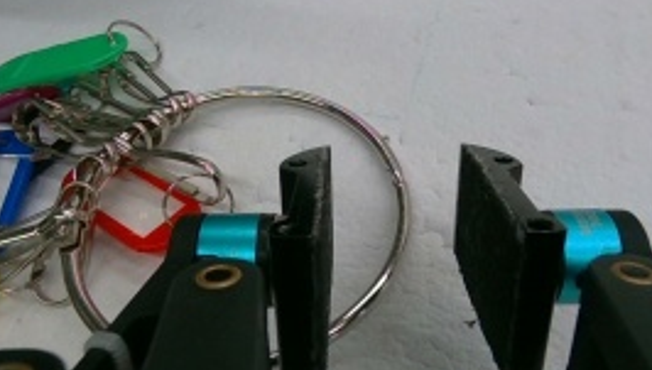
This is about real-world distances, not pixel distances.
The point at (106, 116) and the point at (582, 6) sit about 14.6 cm from each other.
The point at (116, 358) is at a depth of 6.6 cm.
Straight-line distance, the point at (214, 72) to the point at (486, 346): 11.9 cm.
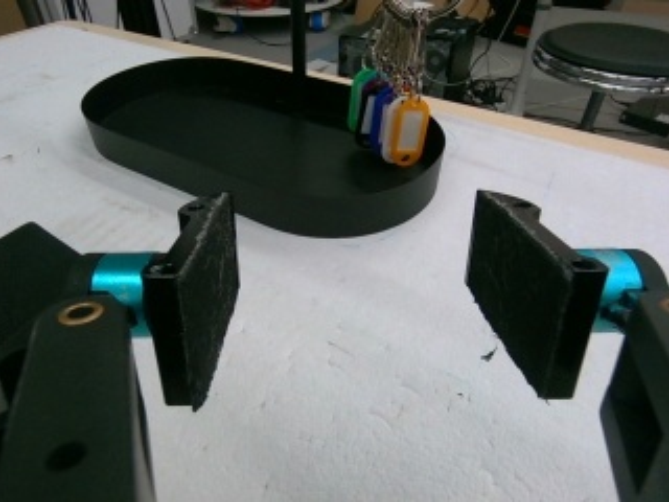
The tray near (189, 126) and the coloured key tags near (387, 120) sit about 17.6 cm from each other.
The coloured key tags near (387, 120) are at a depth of 30.1 cm.
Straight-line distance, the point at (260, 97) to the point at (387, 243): 22.3 cm.
